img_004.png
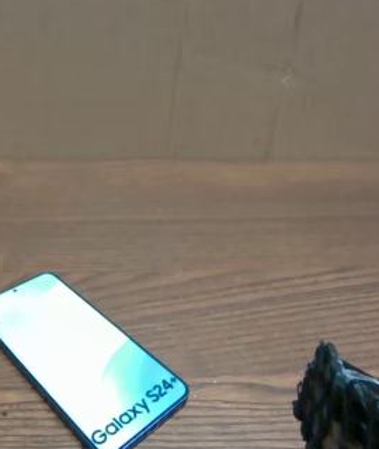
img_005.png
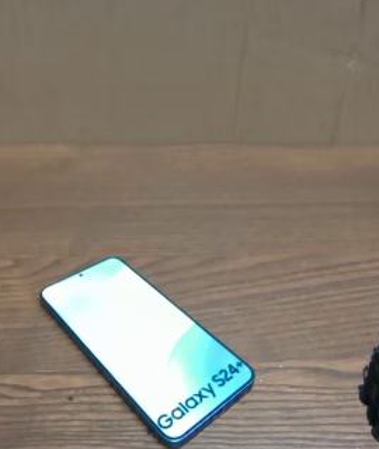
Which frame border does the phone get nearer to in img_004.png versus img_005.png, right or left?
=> left
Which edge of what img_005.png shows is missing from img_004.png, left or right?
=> left
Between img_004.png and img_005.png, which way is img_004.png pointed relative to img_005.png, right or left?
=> right
